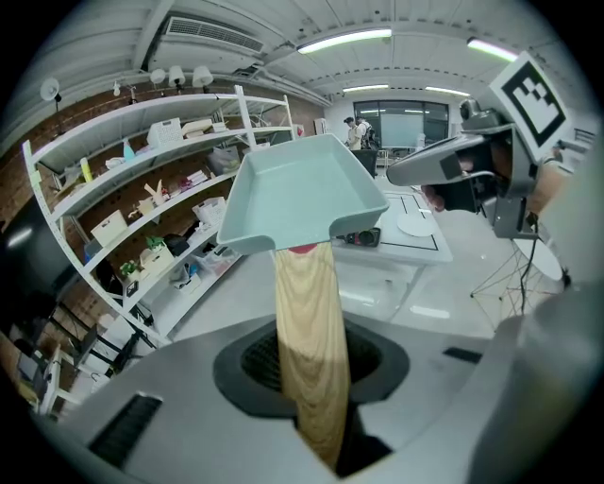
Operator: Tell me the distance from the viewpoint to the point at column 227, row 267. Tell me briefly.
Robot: About 1.47 metres.
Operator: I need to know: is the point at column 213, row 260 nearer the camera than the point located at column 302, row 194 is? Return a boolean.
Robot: false
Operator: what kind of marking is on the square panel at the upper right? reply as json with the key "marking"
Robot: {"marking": "black and white fiducial marker"}
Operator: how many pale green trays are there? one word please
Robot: one
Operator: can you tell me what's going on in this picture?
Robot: a fisheye view of a workshop-like room with a pale green tray held up in front of the camera, white shelves full of items on the left and a white table behind.
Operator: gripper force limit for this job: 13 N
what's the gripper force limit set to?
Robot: it's set to 13 N
